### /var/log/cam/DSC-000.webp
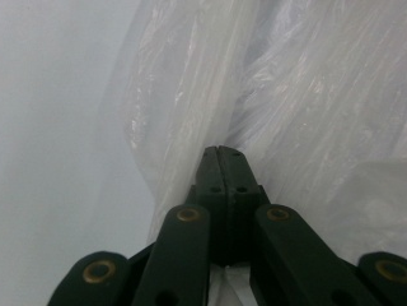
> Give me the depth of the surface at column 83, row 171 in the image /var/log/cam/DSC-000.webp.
13.9 cm
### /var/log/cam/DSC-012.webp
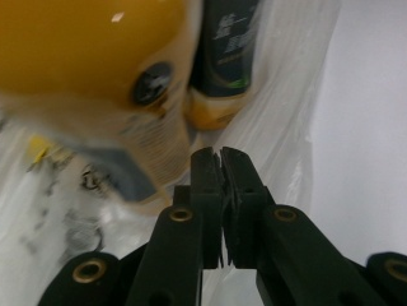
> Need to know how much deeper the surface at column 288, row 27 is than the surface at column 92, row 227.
5.4 cm
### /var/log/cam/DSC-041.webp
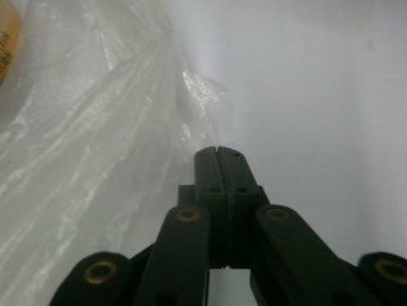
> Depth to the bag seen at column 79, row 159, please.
11.0 cm
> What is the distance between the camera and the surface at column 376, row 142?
13.3 cm
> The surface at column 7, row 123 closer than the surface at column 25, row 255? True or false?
false
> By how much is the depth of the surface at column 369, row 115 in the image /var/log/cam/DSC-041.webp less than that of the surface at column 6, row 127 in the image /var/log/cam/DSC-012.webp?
4.9 cm
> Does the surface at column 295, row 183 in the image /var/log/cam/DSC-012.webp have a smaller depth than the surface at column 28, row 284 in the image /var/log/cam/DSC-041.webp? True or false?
false
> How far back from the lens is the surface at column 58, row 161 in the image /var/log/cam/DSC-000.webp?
13.7 cm
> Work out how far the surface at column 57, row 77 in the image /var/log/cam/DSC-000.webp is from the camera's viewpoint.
14.0 cm
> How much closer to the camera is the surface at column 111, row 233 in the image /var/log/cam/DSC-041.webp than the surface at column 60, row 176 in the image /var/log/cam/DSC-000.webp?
2.8 cm
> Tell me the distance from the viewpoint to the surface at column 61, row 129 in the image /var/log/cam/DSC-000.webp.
13.9 cm
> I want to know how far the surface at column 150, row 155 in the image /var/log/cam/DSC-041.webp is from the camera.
12.3 cm
